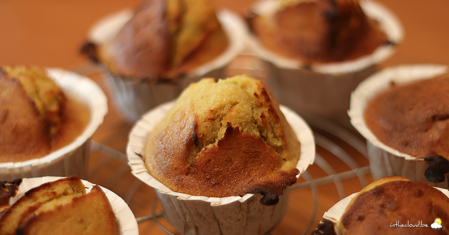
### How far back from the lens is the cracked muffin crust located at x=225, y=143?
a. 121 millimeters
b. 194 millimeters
b. 194 millimeters

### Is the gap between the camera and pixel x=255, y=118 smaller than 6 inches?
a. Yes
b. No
b. No

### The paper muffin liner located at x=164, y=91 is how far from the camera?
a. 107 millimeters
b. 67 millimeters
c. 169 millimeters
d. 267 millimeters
d. 267 millimeters

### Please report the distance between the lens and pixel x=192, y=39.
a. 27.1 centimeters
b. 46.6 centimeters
a. 27.1 centimeters

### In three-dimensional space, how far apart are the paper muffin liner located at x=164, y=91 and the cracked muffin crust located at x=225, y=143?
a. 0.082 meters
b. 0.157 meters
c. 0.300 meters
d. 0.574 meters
a. 0.082 meters

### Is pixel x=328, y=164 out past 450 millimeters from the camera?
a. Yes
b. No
b. No

